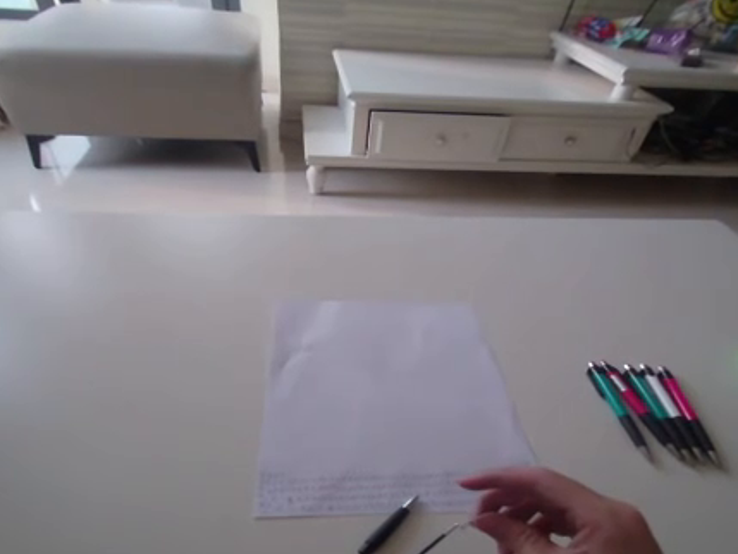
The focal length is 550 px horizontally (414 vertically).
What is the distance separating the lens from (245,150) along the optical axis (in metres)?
1.76

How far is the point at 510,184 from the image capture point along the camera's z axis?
1.85 metres

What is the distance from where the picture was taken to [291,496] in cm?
35.7

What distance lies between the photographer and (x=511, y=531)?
10.12 inches

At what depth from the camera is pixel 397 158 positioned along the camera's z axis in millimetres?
1604

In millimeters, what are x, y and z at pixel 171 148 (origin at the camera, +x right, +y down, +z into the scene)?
(-594, -497, 1757)

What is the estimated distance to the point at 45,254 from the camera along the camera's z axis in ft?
5.69

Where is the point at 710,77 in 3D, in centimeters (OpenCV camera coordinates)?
(94.1, -71.1, 164.2)

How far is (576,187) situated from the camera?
5.964ft

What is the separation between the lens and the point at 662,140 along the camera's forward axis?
6.140ft

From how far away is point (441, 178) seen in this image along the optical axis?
186.5 centimetres

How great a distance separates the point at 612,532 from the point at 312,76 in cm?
201.2

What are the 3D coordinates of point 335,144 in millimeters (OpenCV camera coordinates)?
(-96, -491, 1683)
